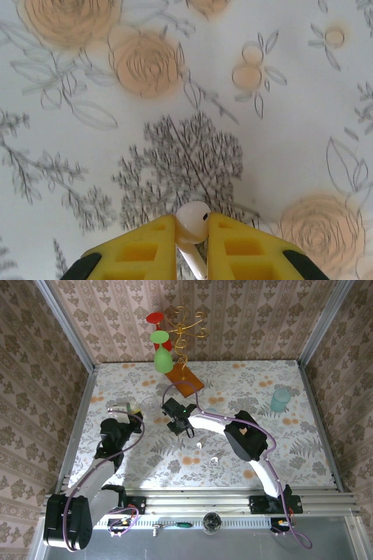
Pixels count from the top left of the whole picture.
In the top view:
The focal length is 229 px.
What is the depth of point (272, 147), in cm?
9.8
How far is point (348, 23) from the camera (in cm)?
9.8
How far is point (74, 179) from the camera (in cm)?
9.5
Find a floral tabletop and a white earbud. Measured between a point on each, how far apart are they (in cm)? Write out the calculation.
Floral tabletop: pixel (279, 116), depth ≈ 9.8 cm
White earbud: pixel (193, 221), depth ≈ 9.1 cm
Offset across the image ≈ 5.7 cm
Depth offset = 9.8 - 9.1 = 0.7 cm
Straight-line distance = √(offset across the image² + depth offset²) = √(5.7² + 0.7²) = 5.7 cm
